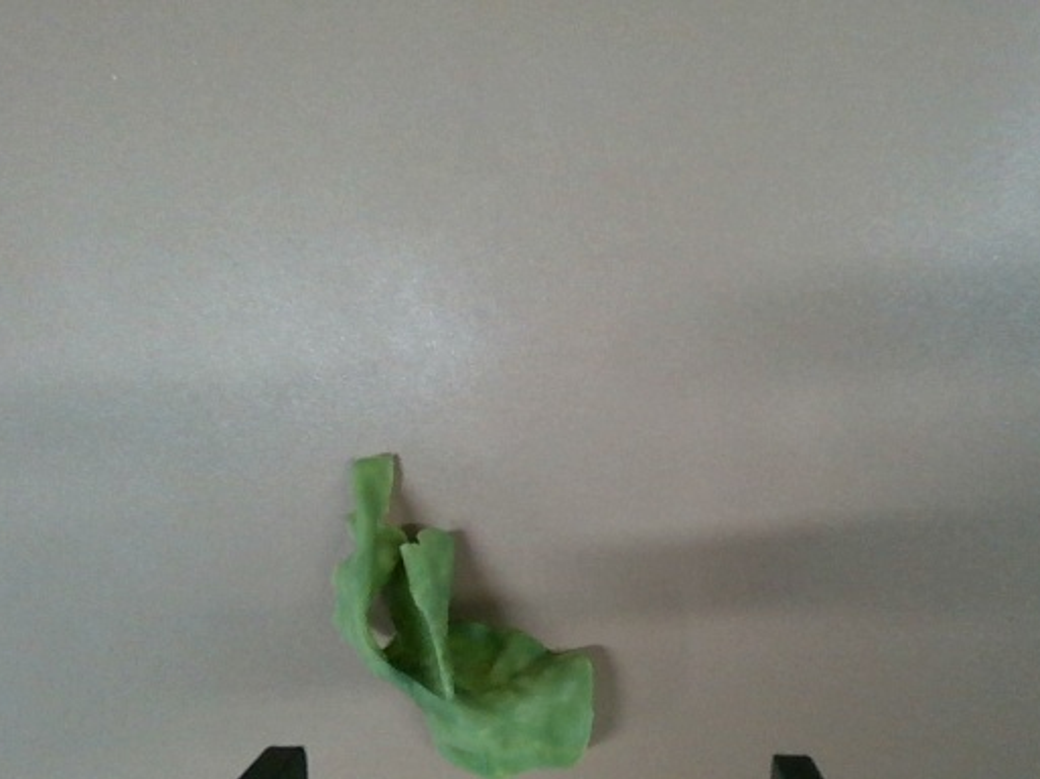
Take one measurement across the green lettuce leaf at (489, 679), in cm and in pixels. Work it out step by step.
Physical size: about 10.9 cm
Edges: (353, 539), (570, 763)
Size in pixels = sqrt((570 - 353)^2 + (763 - 539)^2) = 312 px
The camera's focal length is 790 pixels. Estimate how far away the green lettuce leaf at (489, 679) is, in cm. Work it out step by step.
Depth = focal length * physical size / size in pixels = 790 * 10.9 / 312 = 27.6 cm
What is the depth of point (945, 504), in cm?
27.2
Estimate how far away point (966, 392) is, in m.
0.263
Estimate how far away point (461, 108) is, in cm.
25.8
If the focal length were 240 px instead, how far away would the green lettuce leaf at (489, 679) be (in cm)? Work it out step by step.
Depth = focal length * physical size / size in pixels = 240 * 10.9 / 312 = 8.4 cm
